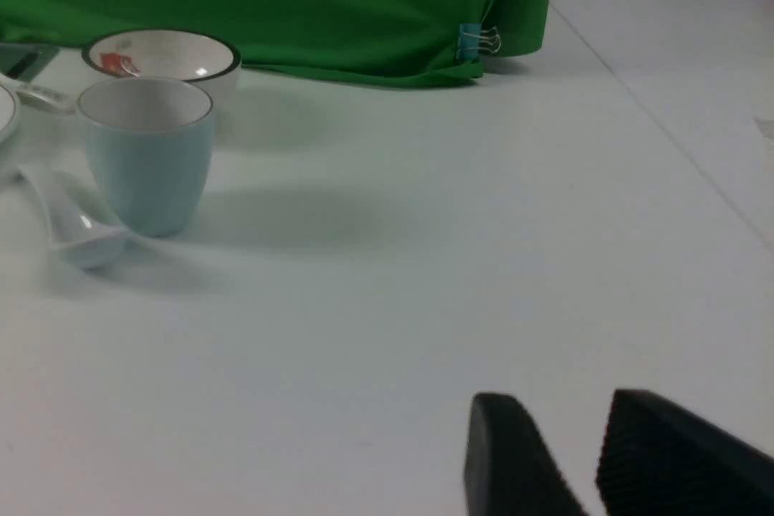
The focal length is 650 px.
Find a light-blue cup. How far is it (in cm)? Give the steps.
Pixel: (145, 115)
Opposite edges: (143, 76), (152, 235)
Span in pixels = √((152 - 143)² + (235 - 76)²) = 159 px
Actual span ≈ 9.3 cm
Depth = focal length × actual span / span in pixels = 650 × 9.3 / 159 = 38.0 cm
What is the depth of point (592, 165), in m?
0.517
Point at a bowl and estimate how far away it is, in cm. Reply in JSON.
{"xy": [186, 56], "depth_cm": 51.0}
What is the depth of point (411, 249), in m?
0.399
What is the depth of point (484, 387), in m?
0.314
